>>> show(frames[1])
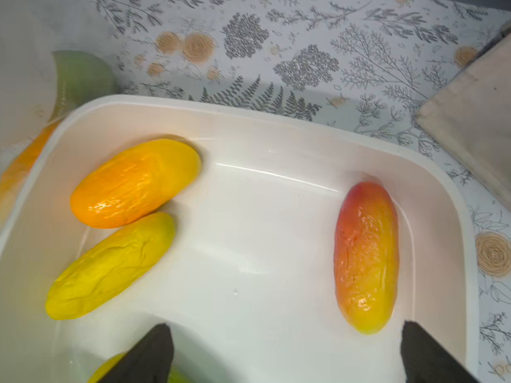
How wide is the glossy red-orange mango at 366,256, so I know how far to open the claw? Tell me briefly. Around 0.054 m across.
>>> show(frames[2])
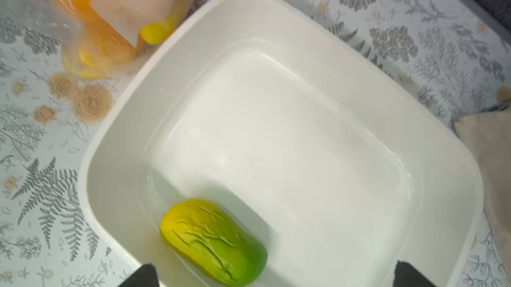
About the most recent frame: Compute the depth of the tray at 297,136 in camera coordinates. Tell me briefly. Its depth is about 0.327 m.
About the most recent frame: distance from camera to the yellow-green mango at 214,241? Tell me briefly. Depth: 0.255 m.
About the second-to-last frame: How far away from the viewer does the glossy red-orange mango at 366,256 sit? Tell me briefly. Looks like 0.227 m.
